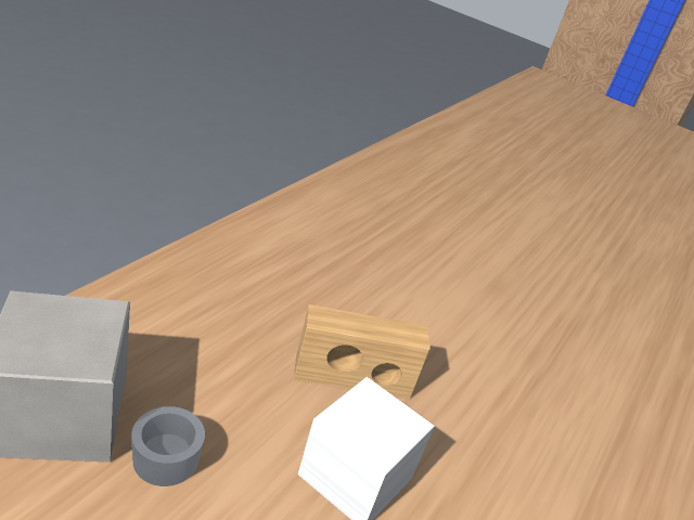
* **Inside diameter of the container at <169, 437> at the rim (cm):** 2.7
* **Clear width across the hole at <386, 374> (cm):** 1.9
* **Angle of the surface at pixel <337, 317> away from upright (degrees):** 90
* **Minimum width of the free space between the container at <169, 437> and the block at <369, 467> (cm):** 5.2
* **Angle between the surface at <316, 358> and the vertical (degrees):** 0
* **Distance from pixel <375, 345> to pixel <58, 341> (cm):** 17.5
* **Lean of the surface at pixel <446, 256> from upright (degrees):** 90
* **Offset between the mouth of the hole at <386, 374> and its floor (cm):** 1.0
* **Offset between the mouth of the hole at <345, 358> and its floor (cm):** 1.8
